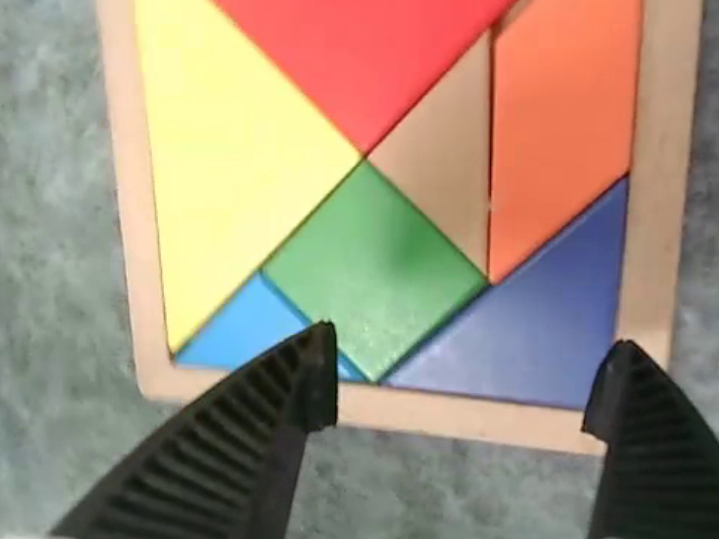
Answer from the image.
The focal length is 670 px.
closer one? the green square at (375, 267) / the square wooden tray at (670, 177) the square wooden tray
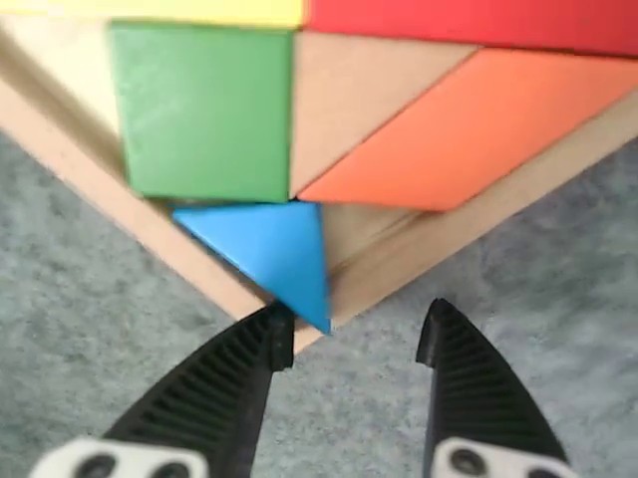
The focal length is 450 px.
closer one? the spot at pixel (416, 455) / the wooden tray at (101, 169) the wooden tray at (101, 169)
